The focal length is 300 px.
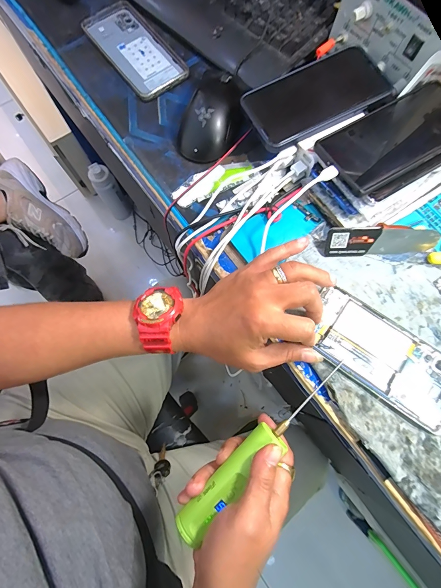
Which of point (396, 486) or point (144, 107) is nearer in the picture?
point (396, 486)

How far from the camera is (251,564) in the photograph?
227 mm

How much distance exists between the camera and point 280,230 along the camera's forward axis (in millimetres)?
343

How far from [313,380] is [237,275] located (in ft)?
0.436

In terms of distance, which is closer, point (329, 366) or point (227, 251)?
point (329, 366)

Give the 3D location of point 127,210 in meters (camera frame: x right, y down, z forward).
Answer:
(-0.383, -0.344, 1.219)

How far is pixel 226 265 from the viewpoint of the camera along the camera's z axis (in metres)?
0.340

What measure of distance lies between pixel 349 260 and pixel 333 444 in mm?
304

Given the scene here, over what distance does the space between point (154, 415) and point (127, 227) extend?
94.3 cm

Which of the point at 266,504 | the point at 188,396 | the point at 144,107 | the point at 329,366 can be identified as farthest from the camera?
the point at 188,396

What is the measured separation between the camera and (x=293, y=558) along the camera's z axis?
1186 mm

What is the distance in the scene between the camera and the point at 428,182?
33.9 cm

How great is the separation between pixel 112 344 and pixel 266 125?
0.295 metres

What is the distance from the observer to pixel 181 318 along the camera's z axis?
0.295 meters

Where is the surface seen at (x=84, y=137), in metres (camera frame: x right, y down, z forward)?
(-0.433, -0.501, 0.946)

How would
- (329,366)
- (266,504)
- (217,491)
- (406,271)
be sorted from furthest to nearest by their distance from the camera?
1. (406,271)
2. (329,366)
3. (217,491)
4. (266,504)

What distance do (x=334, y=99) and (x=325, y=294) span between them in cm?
21.8

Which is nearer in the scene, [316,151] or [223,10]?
[316,151]

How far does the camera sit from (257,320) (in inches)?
10.10

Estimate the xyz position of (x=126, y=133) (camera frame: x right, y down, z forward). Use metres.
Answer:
(-0.121, -0.208, 0.384)

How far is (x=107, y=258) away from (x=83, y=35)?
96.1 centimetres

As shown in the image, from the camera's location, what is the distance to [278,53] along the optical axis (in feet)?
1.252

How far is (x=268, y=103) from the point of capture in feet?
1.113
